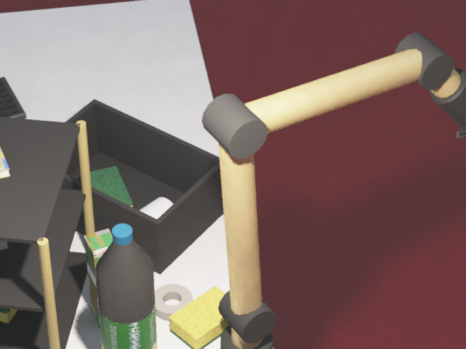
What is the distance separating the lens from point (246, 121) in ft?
6.78

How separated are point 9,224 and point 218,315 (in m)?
0.41

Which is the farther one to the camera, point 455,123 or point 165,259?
point 455,123

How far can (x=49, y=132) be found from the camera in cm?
239.5

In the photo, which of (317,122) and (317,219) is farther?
(317,122)

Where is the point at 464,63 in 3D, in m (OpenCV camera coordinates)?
(0.651, -0.313, 4.204)

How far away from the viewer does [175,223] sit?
2.55 meters

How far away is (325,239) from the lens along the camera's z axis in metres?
3.67

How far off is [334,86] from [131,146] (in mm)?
644

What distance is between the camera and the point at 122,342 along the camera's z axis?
2.31 metres

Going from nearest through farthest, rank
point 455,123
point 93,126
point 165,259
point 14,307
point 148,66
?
point 14,307 → point 165,259 → point 93,126 → point 148,66 → point 455,123

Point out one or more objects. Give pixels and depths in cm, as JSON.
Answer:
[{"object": "bottle", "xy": [126, 294], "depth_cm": 224.0}]

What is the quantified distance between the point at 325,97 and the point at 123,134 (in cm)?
64.9

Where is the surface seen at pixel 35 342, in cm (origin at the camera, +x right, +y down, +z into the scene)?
(-32.5, 27.7, 245.2)

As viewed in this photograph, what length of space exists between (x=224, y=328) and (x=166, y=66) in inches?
29.04

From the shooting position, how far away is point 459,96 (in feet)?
7.82

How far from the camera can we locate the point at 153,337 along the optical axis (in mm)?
2342

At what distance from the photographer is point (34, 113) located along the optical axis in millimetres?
2906
